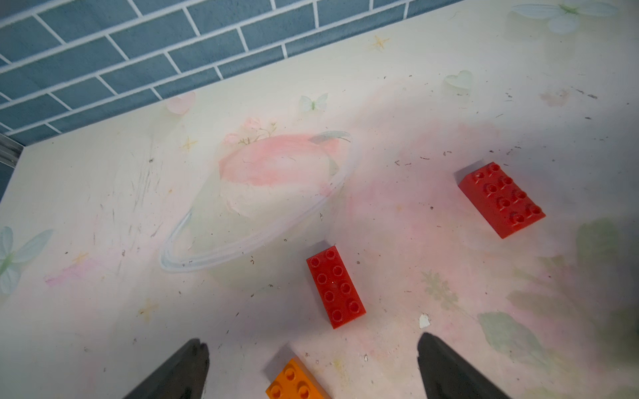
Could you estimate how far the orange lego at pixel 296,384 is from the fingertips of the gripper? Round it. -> Around 5 inches, I'd say.
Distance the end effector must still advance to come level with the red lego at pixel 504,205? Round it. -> 5 inches ahead.
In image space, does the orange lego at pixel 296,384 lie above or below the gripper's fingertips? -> In the image, the orange lego at pixel 296,384 is below the gripper's fingertips.
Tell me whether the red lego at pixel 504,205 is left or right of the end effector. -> Right!
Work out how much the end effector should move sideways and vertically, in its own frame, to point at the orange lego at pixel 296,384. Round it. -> Shift 1 inch to the left and 4 inches down.
